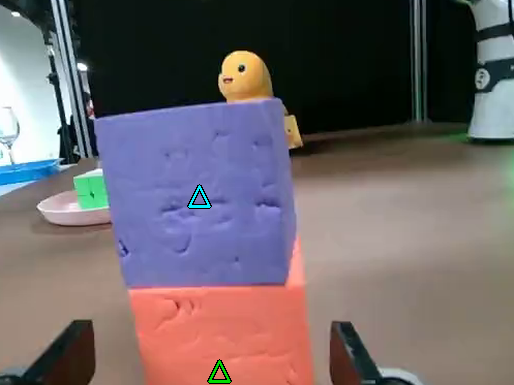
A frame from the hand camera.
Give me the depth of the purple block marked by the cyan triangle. 131 mm
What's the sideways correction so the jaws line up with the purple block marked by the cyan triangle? Left by 4 mm
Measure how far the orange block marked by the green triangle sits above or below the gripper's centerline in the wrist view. Down by 11 mm
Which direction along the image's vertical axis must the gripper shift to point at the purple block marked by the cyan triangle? Up
